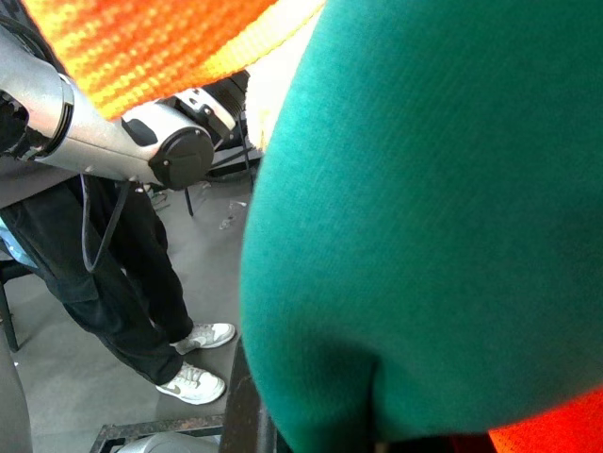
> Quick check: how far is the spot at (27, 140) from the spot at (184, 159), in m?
It comes to 0.105 m.
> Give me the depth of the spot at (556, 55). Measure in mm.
44 mm.
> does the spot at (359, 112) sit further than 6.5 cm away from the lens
no
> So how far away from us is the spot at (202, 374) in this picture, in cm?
The depth is 116.7 cm.
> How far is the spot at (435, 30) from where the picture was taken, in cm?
Somewhere near 4.5 cm.
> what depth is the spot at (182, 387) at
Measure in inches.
Close to 44.9 in.
